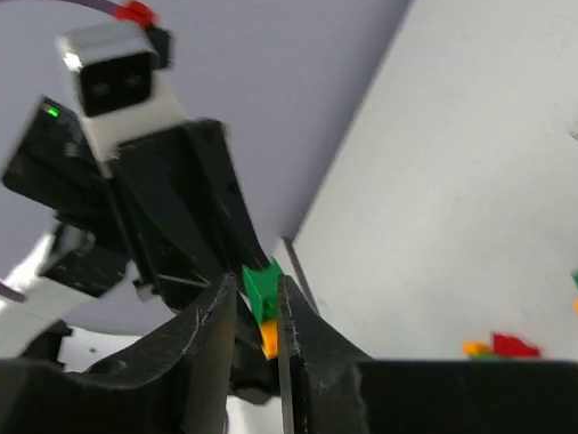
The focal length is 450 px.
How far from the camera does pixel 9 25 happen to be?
581 millimetres

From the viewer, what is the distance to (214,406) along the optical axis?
0.12 m

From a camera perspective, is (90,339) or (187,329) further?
(90,339)

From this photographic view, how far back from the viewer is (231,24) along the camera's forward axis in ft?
2.15

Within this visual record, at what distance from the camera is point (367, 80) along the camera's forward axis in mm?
737

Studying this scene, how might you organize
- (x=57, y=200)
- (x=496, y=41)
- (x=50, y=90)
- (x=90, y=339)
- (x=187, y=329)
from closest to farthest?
1. (x=187, y=329)
2. (x=57, y=200)
3. (x=496, y=41)
4. (x=90, y=339)
5. (x=50, y=90)

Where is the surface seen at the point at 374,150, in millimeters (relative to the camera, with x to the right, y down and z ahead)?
(121, -95, 646)

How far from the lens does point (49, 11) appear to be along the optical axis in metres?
0.58

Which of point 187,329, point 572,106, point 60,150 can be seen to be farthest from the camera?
point 572,106

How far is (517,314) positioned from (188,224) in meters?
0.29

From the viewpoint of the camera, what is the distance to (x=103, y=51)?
8.45 inches

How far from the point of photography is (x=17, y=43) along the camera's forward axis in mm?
593

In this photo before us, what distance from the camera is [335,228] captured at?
696mm

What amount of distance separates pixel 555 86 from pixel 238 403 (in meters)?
0.77

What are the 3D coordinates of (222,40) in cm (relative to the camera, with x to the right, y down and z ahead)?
(-9.8, -26.0, 66.2)

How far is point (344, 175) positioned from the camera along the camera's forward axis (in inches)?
27.95

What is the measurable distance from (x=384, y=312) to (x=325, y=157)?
0.34m

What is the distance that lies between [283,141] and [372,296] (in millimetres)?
322

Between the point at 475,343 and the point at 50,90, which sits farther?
the point at 50,90

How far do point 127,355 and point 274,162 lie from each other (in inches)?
28.01

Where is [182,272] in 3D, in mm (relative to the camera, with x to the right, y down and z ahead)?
(-62, 32, 257)

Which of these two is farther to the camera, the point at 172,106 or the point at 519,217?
the point at 519,217

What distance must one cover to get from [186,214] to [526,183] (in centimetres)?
31.1
